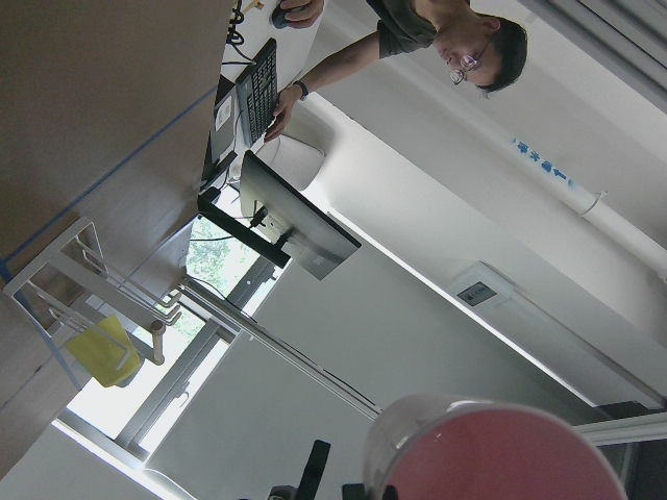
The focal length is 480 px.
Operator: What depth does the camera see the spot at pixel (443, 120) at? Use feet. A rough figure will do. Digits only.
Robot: 8
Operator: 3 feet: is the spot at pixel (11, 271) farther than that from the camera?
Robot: no
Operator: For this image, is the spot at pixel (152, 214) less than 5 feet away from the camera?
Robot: yes
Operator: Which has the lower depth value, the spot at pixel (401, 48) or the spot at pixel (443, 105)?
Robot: spot at pixel (401, 48)
